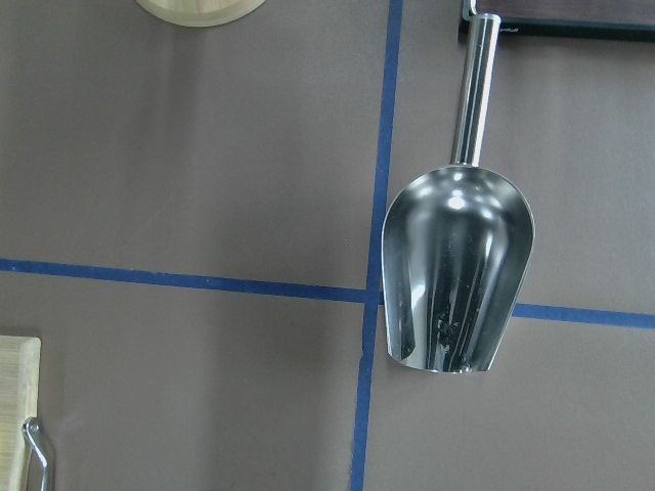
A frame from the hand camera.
From where this photo was taken, how far away is the surface at x=229, y=279?
1: 551 millimetres
2: 366 millimetres
2
From where this photo was taken, how far away is the surface at x=575, y=314?
1: 341 millimetres
2: 90 millimetres
3: 176 millimetres
1
From where this photo was taken, how far away is the surface at x=51, y=18?
1: 707 millimetres
2: 389 millimetres
2
From where this photo was taken, how far away is the surface at x=361, y=100?
1: 362 millimetres
2: 208 millimetres
1
From where this photo was taken, how far away is the surface at x=217, y=158?
1: 190 millimetres
2: 97 millimetres
3: 723 millimetres
4: 371 millimetres
4
